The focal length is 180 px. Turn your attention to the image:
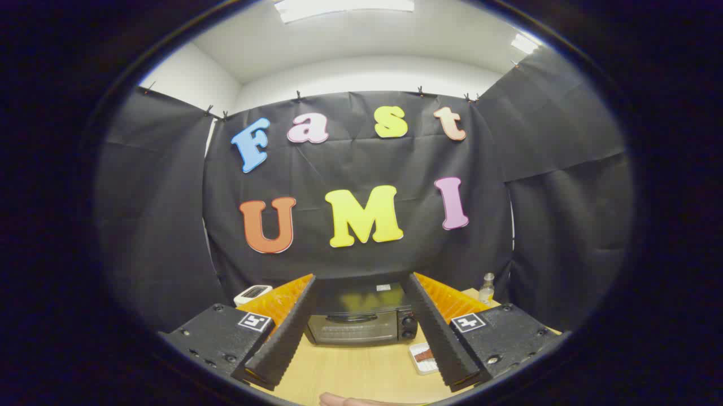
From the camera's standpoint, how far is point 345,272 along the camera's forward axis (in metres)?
0.792

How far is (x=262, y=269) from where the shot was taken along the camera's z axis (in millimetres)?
747

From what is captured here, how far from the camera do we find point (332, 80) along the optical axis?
129.1cm

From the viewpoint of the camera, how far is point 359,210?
0.851 metres

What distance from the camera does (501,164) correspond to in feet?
2.965

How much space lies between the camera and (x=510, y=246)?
84.8 centimetres

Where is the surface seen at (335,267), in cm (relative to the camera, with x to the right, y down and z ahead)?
(-14.6, 32.5, 79.3)

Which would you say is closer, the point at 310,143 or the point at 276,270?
the point at 276,270

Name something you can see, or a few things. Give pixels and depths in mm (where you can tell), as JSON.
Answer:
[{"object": "black toaster oven", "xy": [361, 318], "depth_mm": 396}, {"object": "little clear bottle", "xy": [486, 288]}, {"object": "wooden table", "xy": [349, 372]}]

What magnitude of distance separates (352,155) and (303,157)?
25.7 centimetres

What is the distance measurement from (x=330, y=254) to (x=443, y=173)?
2.439 feet

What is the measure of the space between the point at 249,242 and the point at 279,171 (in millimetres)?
446

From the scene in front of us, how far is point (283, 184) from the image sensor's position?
83.1cm

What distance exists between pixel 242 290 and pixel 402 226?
962mm

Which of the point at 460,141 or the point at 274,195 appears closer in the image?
the point at 274,195

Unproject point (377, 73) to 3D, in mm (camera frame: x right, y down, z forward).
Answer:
(99, -1384, 1200)

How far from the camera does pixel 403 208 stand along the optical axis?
86.6 centimetres

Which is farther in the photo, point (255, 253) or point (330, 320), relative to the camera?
point (255, 253)
